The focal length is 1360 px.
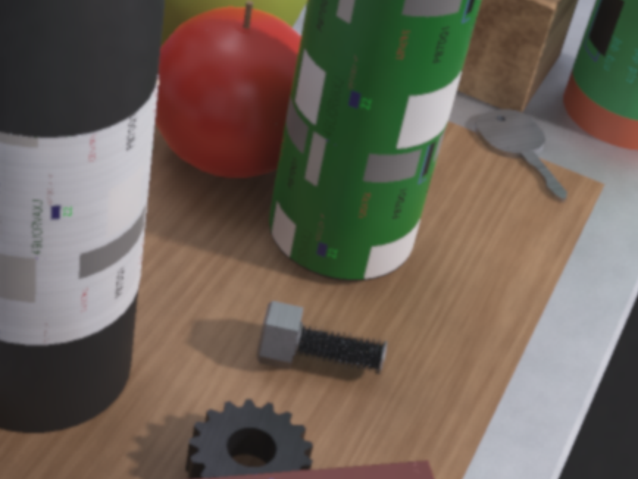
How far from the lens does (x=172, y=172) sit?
20.06 inches

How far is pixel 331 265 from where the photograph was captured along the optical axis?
0.471 metres

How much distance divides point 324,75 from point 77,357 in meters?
0.115

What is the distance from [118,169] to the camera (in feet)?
1.165

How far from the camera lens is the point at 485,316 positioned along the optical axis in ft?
1.573

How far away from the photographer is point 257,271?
1.570 feet

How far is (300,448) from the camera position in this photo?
40.7 centimetres

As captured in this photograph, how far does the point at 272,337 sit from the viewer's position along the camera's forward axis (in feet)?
1.428

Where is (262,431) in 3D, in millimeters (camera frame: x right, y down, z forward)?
(-17, 58, 410)

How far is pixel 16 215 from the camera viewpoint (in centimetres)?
35.2

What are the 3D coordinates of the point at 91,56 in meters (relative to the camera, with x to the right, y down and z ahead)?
(-0.053, -0.043, 0.324)

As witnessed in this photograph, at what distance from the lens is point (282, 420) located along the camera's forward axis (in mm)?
413

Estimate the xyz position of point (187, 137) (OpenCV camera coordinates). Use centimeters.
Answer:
(-4.6, -3.6, 48.2)
